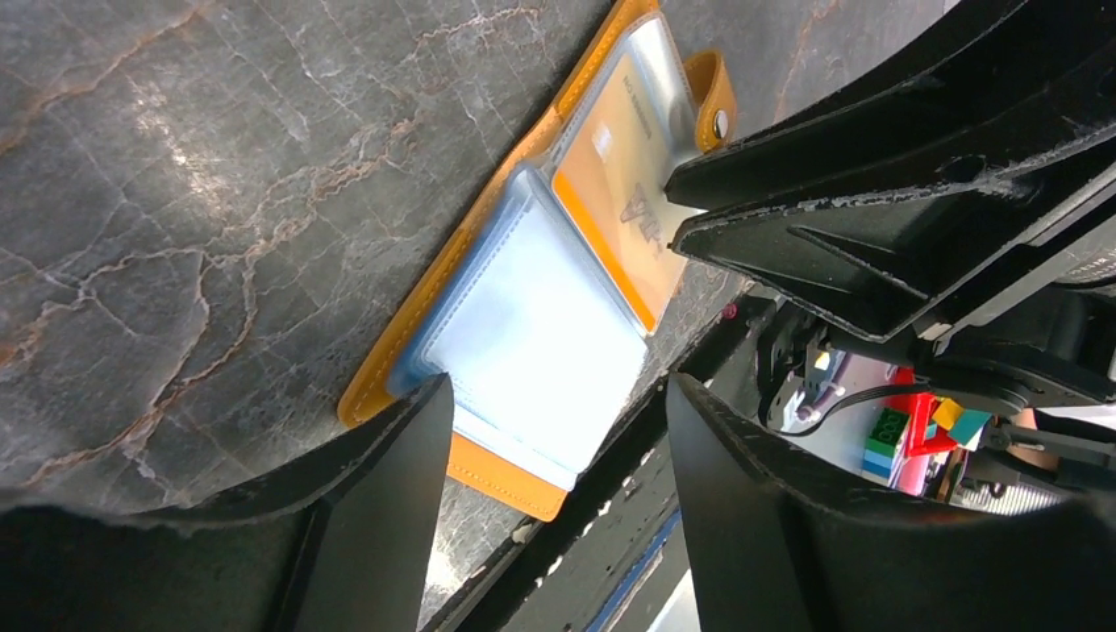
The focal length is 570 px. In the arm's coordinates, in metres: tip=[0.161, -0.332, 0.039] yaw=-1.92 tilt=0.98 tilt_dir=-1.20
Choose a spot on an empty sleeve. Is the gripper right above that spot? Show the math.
Empty sleeve: pixel (528, 342)
Spot straight below the gripper: (500, 366)
Error right in the picture: about 0.011 m
Error up in the picture: about 0.004 m
Picture right, in the arm's axes = (cos(yaw), sin(yaw)) = (cos(-1.92), sin(-1.92)) = (-0.342, -0.940)
Picture up, in the arm's axes = (-sin(yaw), cos(yaw)) = (0.940, -0.342)
Move = error right * picture right + error up * picture up = 0.011 * (-0.342, -0.940) + 0.004 * (0.940, -0.342) = (0.000, -0.012) m
New position = tip + move = (0.161, -0.332) + (0.000, -0.012) = (0.161, -0.344) m
Distance to move = sqrt(0.000^2 + (-0.012)^2) = 0.012 m
Lined up (within 0.02 m)? 0.012 < 0.02, so yes
